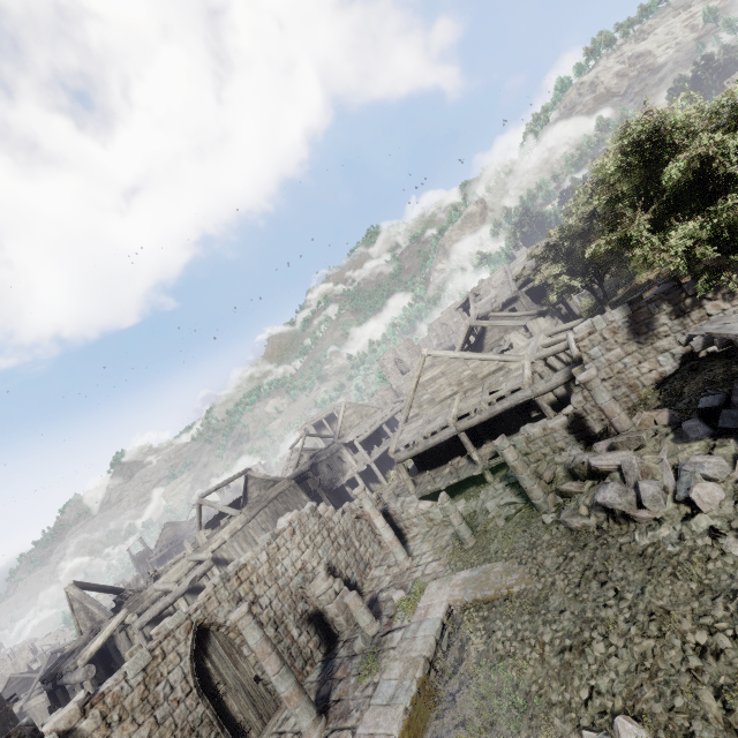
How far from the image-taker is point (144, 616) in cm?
1909

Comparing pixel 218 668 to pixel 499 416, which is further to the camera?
pixel 499 416

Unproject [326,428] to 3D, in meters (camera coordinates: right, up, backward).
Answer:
(-7.24, -10.21, -63.44)

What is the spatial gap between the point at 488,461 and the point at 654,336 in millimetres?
9135

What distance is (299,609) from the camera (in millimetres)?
14422

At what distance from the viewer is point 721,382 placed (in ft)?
34.7

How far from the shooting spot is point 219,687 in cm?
1165

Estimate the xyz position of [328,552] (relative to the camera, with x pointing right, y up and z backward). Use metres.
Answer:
(-1.85, -8.30, -16.66)

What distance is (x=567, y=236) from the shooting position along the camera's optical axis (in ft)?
85.8

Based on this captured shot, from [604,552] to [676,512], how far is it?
194cm

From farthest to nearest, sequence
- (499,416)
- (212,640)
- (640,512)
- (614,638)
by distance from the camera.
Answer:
(499,416) → (212,640) → (640,512) → (614,638)

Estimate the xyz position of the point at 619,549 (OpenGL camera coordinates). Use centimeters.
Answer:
(614, -442, -904)

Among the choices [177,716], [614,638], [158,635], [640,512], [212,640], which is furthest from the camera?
[212,640]

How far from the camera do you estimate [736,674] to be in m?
5.63

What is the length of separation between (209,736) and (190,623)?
116 inches

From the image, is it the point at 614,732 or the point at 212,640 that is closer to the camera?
the point at 614,732

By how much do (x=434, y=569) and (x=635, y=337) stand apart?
11389 millimetres

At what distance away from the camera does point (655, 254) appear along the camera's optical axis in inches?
408

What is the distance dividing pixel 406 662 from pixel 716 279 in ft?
47.3

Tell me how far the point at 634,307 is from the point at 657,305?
2.03ft

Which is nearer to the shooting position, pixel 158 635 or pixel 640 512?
pixel 640 512

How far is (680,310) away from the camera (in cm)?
1187

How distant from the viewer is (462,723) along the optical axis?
830cm
